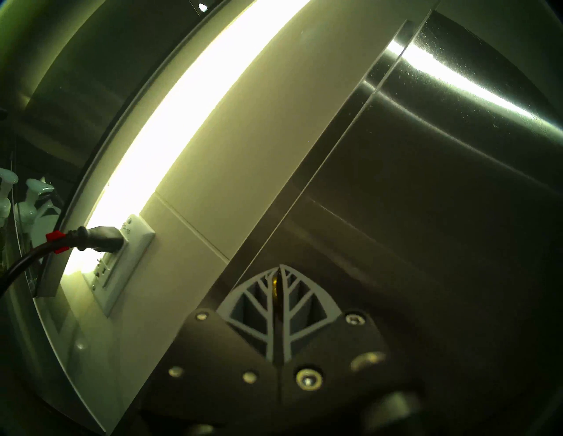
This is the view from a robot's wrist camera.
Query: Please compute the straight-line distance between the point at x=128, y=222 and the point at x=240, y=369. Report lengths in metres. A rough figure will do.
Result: ~0.23 metres.
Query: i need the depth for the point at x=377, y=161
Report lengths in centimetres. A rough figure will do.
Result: ~16 centimetres.
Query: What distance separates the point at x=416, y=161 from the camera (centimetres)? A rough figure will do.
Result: ~15 centimetres.
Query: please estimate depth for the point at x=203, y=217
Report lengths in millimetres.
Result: ~198 millimetres.
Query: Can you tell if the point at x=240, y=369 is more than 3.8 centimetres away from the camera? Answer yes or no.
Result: Yes.
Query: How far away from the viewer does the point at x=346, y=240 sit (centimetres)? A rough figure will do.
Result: ~16 centimetres.
